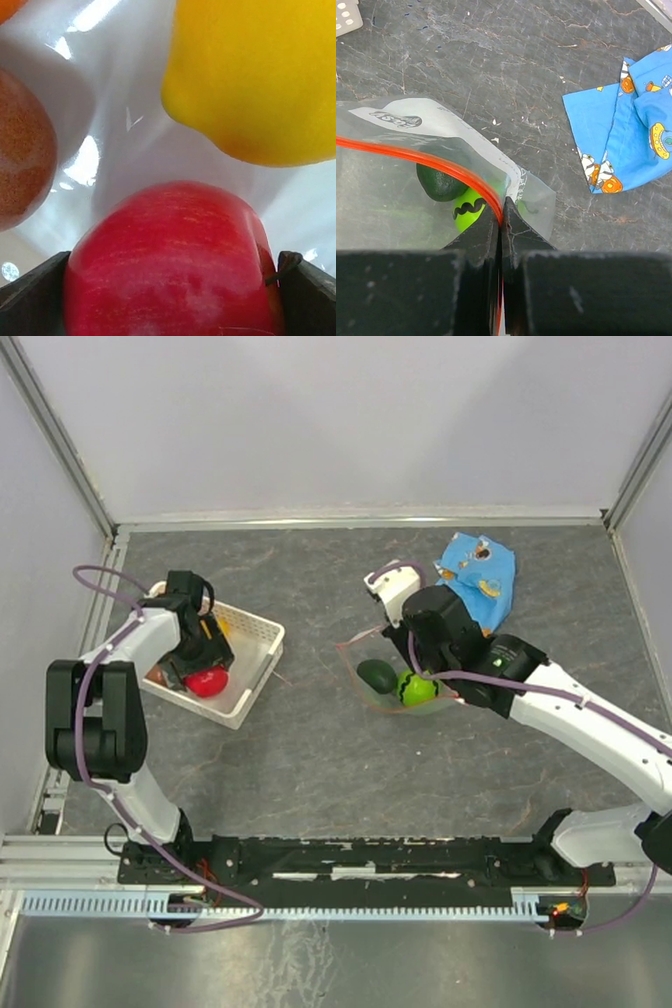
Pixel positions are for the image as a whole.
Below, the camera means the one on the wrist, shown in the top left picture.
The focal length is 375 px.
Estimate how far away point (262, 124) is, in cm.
9.8
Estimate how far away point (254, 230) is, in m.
0.13
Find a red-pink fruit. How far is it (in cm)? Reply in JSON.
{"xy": [171, 297], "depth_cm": 10.4}
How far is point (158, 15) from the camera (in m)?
0.13
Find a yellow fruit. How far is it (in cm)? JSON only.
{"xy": [320, 66], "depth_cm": 8.5}
